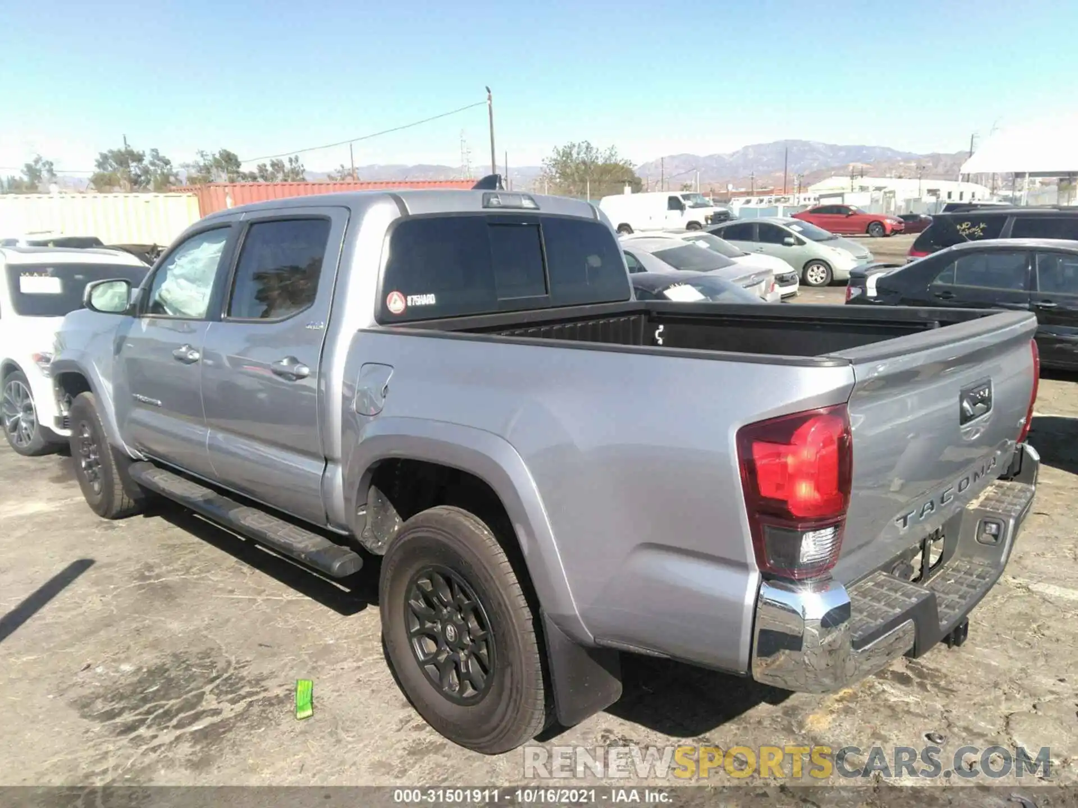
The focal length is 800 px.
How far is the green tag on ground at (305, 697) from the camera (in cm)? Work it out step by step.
Opposite edges: (304, 679), (304, 719)
Real size ≈ 16.7 cm
Apparent size = 719 − 679 = 40 px
Depth = focal length × real size ÷ apparent size = 800 × 16.7 ÷ 40 = 334.0 cm
